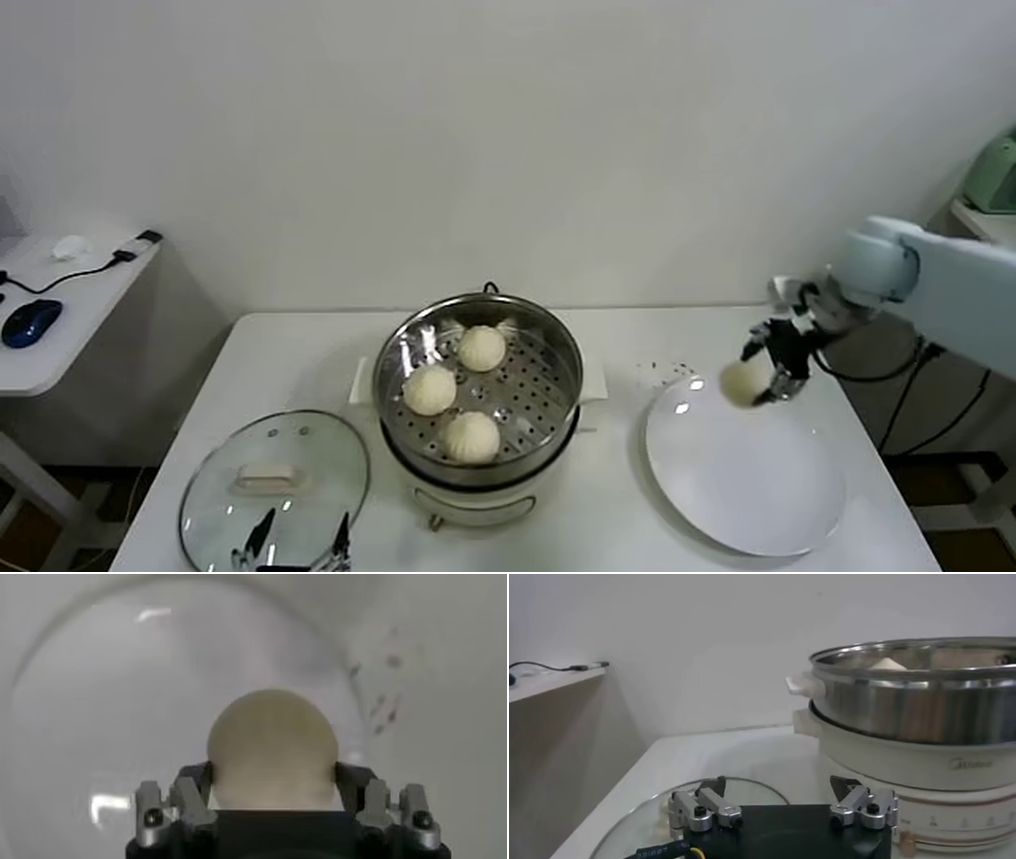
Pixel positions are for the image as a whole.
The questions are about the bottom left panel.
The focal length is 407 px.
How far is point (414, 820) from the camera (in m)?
0.148
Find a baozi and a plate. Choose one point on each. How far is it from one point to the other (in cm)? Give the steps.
Baozi: at (272, 748), depth ~ 22.8 cm
Plate: at (90, 732), depth ~ 35.3 cm
Gap in the image plane ~ 15.3 cm
Depth gap = 35.3 - 22.8 = 12.5 cm
Straight-line distance = sqrt(gap in the image plane**2 + depth gap**2) = sqrt(15.3**2 + 12.5**2) = 19.8 cm
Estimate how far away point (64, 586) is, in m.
0.361
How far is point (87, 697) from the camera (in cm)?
35.2
